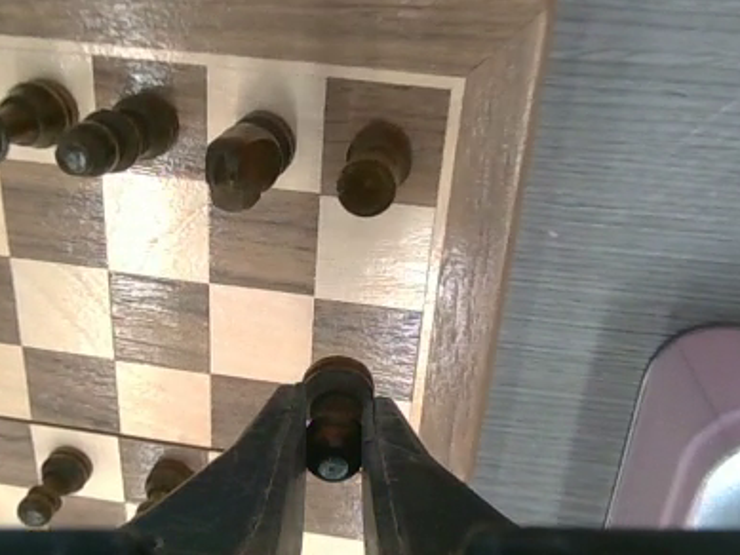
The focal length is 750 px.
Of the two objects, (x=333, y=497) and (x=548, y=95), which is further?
(x=333, y=497)

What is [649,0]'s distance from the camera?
194mm

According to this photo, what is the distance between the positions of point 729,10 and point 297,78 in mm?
110

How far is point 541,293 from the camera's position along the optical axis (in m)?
0.228

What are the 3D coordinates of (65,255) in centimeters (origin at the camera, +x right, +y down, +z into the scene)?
(-8.8, -0.6, 21.4)

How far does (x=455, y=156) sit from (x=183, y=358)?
10.0 cm

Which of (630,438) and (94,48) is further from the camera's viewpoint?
(630,438)

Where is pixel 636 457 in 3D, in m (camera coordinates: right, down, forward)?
(0.084, 0.057, 0.235)

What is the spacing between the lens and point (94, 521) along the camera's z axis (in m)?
0.253

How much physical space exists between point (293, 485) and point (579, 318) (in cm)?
15.0

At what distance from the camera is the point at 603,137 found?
8.18 inches

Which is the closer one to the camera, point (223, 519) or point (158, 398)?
point (223, 519)

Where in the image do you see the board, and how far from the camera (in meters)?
[487,149], 0.188 meters

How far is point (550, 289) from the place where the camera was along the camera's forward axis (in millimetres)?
227

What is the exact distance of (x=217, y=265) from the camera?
8.22 inches

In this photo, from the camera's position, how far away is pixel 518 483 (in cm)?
25.6

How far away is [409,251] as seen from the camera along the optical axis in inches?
7.88

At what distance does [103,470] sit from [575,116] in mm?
184
